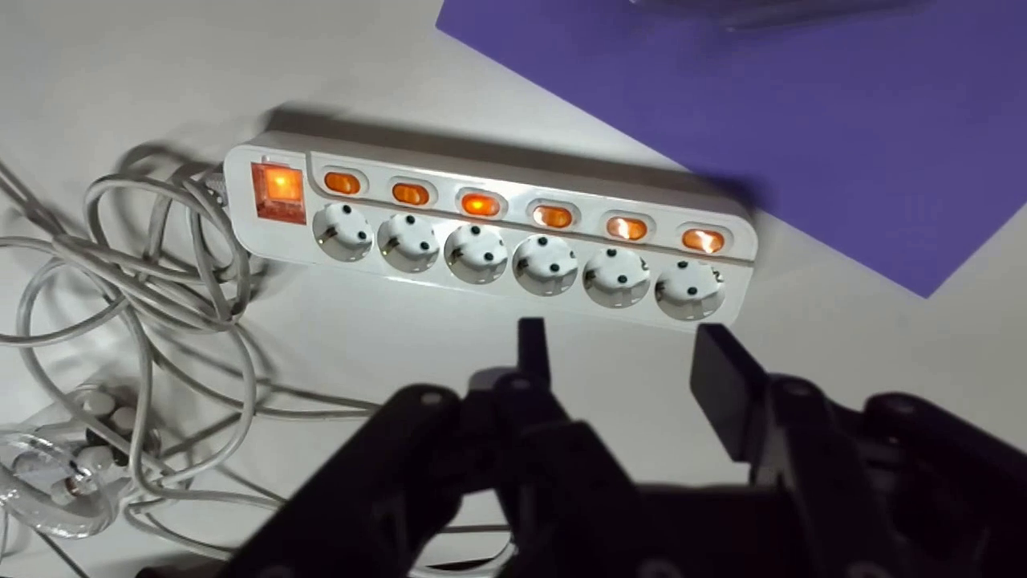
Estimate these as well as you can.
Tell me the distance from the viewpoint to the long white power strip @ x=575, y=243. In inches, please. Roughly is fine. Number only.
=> 13
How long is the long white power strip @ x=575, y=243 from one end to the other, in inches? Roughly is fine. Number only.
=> 12
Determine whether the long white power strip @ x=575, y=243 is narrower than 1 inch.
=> no
